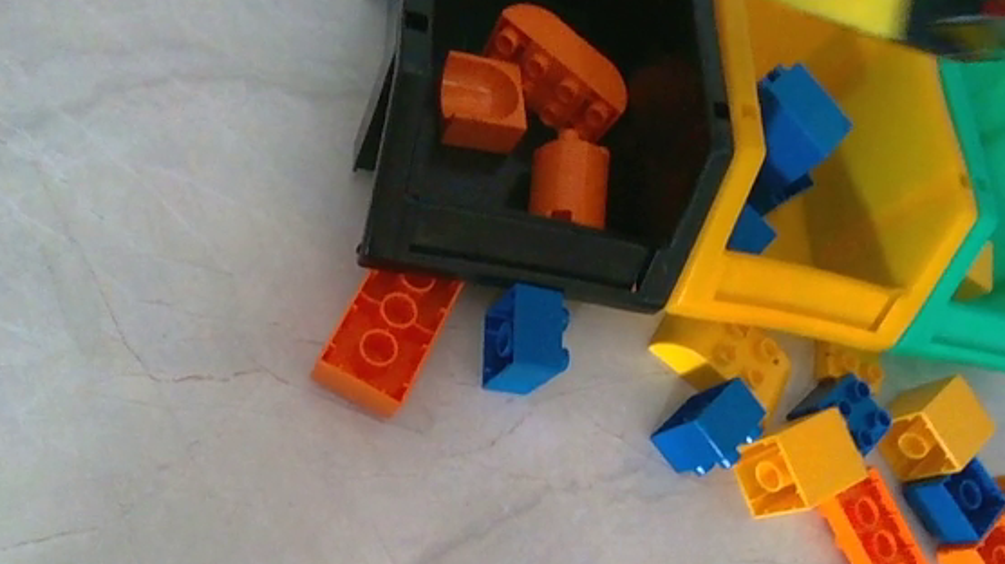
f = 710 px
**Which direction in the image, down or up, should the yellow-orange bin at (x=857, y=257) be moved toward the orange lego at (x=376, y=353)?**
down

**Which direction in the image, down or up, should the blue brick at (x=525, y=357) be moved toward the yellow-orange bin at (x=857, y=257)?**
up

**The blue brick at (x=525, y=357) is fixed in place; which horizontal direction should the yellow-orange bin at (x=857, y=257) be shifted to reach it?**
left

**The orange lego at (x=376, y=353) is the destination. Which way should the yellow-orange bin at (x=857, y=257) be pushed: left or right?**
left

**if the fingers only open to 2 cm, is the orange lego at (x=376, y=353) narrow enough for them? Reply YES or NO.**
NO

